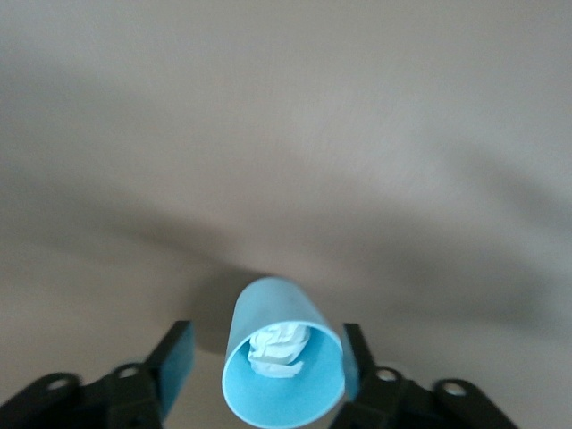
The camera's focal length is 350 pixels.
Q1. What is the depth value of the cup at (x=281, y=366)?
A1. The cup at (x=281, y=366) sits about 23.2 cm away.

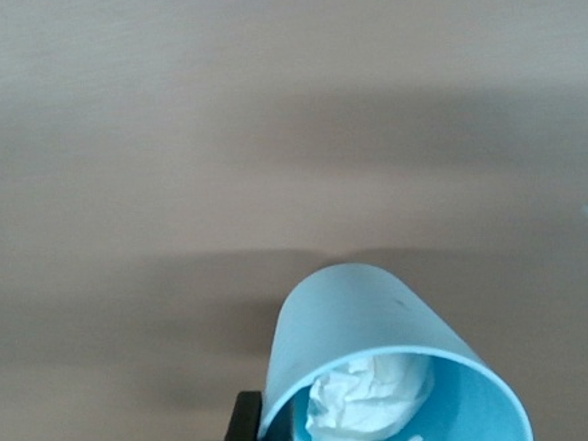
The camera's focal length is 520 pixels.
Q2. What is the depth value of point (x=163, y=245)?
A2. Point (x=163, y=245) sits about 22.9 cm away.

